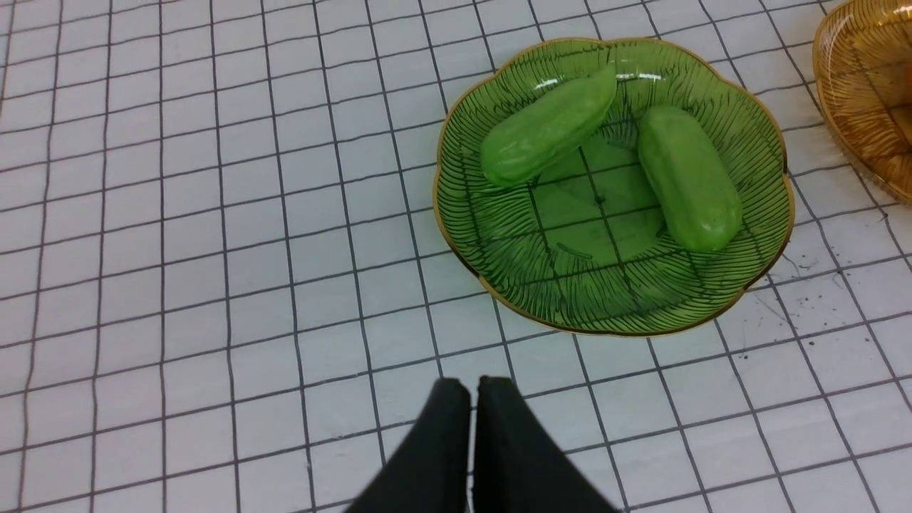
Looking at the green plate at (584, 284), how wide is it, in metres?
0.244
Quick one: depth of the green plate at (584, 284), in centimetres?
45.6
